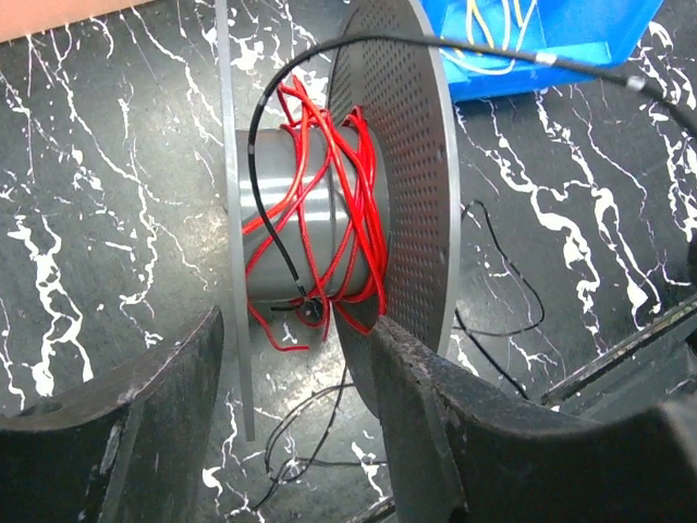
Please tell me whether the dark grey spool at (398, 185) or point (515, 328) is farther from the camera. Farther: point (515, 328)
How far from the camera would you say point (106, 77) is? That's 304 millimetres.
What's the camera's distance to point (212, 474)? Approximately 300 millimetres.
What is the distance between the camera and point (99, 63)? Maybe 304 millimetres.
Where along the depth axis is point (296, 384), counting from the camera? Looks like 317 millimetres.
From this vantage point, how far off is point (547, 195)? The camera is 371 millimetres from point (547, 195).
